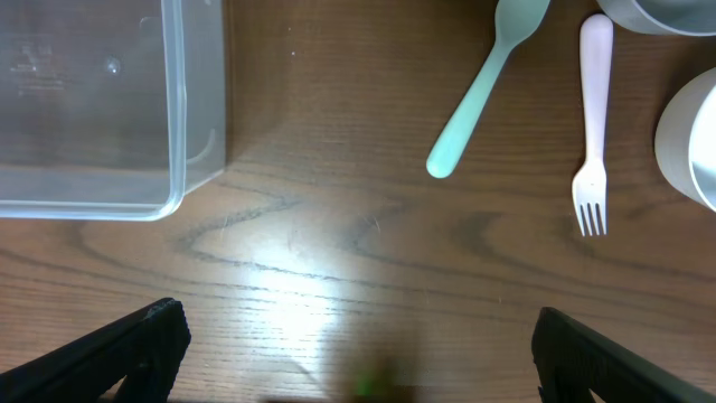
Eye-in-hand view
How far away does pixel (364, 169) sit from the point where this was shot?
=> approximately 28 cm
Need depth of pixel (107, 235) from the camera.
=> approximately 30 cm
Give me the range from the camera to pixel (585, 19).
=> approximately 26 cm
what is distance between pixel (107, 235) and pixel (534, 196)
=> approximately 35 cm
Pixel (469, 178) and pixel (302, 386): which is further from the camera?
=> pixel (302, 386)
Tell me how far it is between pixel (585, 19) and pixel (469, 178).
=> approximately 14 cm
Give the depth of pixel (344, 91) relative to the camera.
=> approximately 27 cm
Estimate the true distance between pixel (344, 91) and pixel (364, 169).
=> approximately 6 cm
